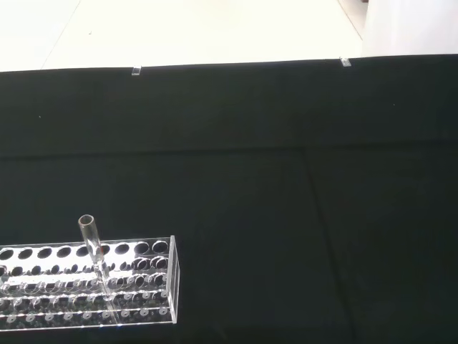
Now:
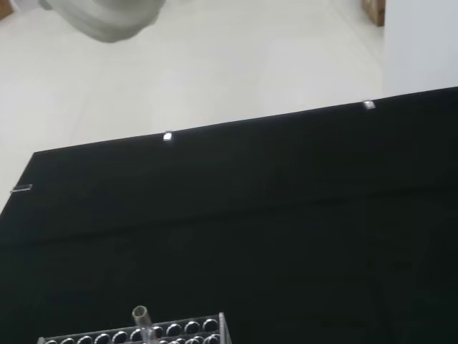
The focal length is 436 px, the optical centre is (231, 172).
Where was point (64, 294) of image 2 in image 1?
[9, 211]
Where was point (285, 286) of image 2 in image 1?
[240, 221]
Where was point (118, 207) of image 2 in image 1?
[76, 133]
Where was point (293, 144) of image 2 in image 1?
[264, 91]
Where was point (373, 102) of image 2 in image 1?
[349, 60]
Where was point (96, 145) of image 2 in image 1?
[59, 71]
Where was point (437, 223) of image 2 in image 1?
[397, 176]
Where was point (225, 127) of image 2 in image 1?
[197, 68]
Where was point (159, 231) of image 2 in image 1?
[117, 160]
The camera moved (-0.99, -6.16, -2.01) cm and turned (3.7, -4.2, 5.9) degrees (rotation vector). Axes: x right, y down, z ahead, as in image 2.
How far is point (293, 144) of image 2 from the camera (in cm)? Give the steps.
Match in image 1: (264, 91)
Lens distortion: small
Corrected for the turn = (264, 91) rotated by (-3.7, 4.2, -5.9) degrees = (289, 115)
Disparity in y = 115 - 144 = -29 px
Pixels from centre = 115 - 172 = -57 px
Depth = (focal length * move down - pixels from centre * move ahead) / disparity = (436 * (-6.16) - (-57) * (-2.01)) / (-29) = (-2685.76 - 114.57) / (-29) = -2800.33 / (-29) = 96.6 cm
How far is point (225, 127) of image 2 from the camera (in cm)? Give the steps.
Match in image 1: (197, 68)
Lens distortion: small
Corrected for the turn = (197, 68) rotated by (-3.7, 4.2, -5.9) degrees = (220, 100)
Disparity in y = 100 - 127 = -27 px
Pixels from centre = 100 - 172 = -72 px
Depth = (focal length * move down - pixels from centre * move ahead) / disparity = (436 * (-6.16) - (-72) * (-2.01)) / (-27) = (-2685.76 - 144.72) / (-27) = -2830.48 / (-27) = 104.8 cm
